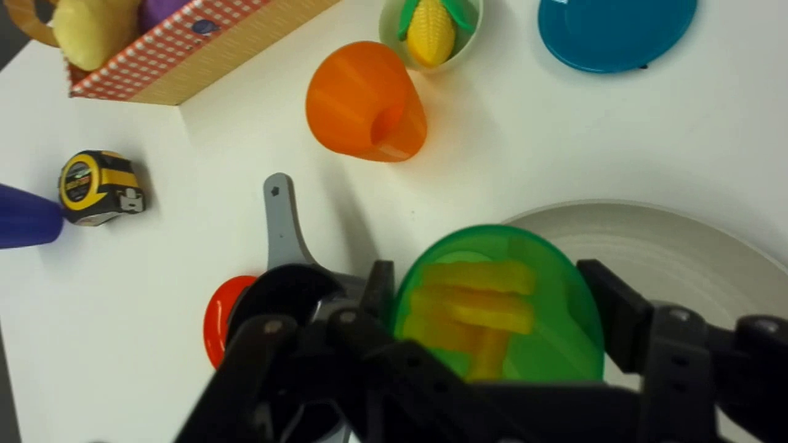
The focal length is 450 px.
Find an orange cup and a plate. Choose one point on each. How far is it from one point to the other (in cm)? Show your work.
Orange cup: pixel (365, 111), depth ≈ 33.9 cm
Plate: pixel (606, 35), depth ≈ 31.4 cm
Offset across the image ≈ 17.5 cm
Depth offset = 33.9 - 31.4 = 2.5 cm
Distance = sqrt(offset across the image^2 + depth offset^2) = sqrt(17.5^2 + 2.5^2) = 17.7 cm
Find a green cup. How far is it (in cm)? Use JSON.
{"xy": [570, 317], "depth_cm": 15.9}
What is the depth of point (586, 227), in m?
0.291
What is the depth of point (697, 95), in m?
0.292
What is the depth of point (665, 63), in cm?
30.1
